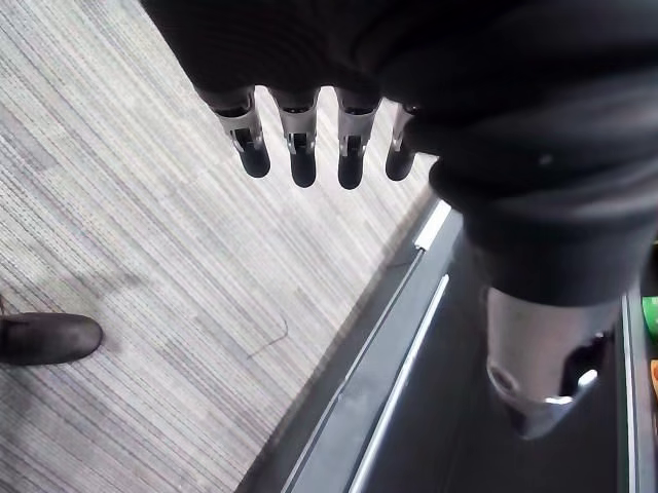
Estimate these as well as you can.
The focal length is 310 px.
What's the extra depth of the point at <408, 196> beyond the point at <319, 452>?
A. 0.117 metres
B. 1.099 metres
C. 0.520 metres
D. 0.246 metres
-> C
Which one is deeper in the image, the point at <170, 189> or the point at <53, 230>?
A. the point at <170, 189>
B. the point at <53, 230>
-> A
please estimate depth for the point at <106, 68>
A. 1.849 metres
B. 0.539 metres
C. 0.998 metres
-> B
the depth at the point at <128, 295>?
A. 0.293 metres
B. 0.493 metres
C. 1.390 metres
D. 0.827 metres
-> B
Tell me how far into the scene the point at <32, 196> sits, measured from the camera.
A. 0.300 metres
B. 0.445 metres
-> B
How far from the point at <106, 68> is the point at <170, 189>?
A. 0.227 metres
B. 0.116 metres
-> A
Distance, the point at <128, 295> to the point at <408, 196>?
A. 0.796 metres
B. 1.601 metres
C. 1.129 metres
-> A
